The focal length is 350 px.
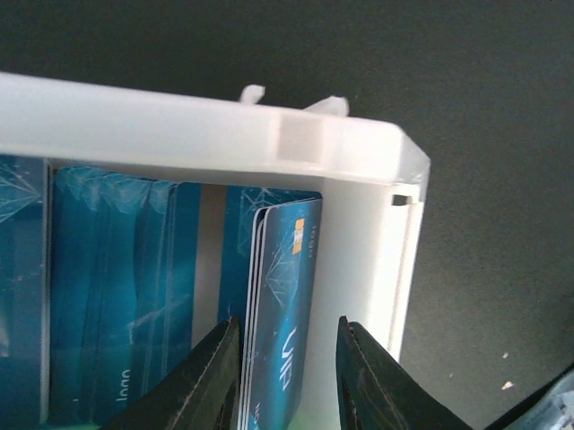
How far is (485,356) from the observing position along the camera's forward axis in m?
0.172

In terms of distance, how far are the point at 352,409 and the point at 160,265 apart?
0.076 m

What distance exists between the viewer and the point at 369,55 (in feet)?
0.438

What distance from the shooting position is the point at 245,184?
12.8 cm

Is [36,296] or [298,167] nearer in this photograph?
[298,167]

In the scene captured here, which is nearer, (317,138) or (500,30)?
(317,138)

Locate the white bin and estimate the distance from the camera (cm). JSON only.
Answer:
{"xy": [225, 135], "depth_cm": 5.8}

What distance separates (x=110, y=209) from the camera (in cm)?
11.2

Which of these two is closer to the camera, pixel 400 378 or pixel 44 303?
pixel 400 378

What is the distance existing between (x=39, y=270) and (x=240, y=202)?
0.065 meters

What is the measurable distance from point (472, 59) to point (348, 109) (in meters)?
0.058

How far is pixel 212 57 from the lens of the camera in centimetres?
12.2

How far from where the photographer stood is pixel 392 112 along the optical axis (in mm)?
139

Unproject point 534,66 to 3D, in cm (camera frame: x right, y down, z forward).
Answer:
(10.6, -6.5, 15.0)

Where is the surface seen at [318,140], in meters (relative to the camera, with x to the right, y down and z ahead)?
(0.005, -0.014, 0.062)

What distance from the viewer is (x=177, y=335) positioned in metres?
0.124

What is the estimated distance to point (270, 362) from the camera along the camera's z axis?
104 millimetres
